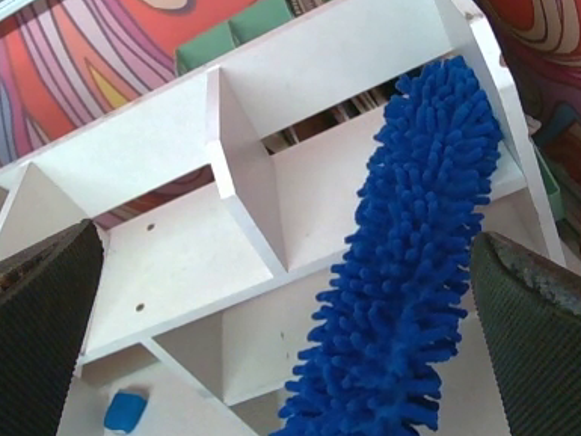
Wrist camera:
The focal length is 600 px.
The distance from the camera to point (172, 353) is 51 centimeters.
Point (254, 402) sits 62 centimeters from the camera.
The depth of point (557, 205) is 61 centimeters.
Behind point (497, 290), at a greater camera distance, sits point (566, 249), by 51 centimeters.
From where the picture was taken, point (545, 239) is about 45 centimeters away.
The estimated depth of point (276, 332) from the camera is 59 centimeters.
